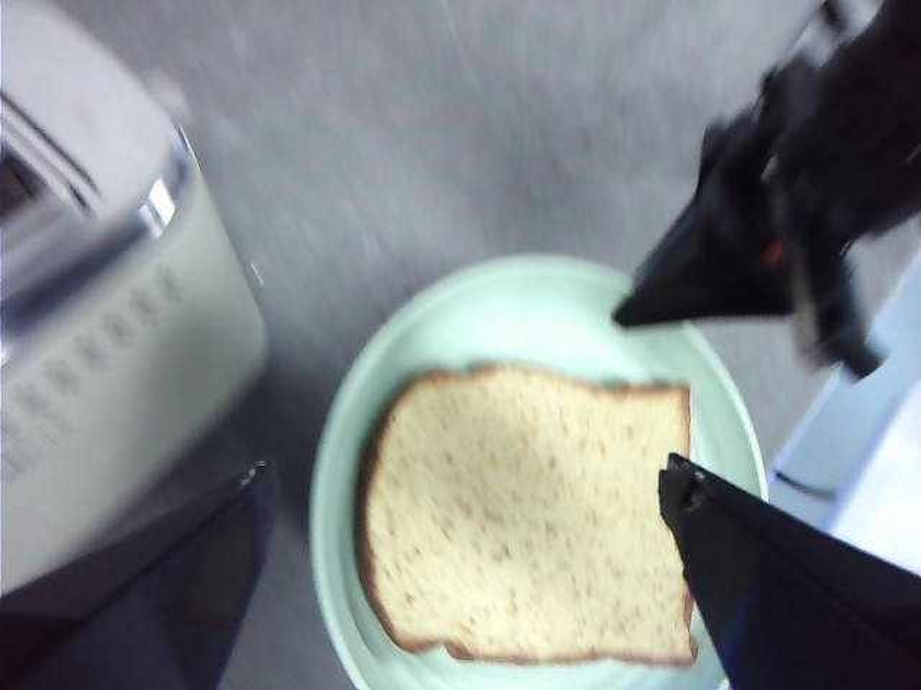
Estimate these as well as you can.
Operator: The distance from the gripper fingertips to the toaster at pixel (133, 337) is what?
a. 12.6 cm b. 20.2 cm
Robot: b. 20.2 cm
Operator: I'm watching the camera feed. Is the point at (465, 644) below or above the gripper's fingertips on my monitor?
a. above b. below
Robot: b. below
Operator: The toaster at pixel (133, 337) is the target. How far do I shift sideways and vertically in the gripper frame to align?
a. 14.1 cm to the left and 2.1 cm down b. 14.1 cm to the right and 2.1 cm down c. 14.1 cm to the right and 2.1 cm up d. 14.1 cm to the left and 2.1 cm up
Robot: a. 14.1 cm to the left and 2.1 cm down
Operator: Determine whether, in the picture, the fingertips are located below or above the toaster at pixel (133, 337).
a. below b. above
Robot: a. below
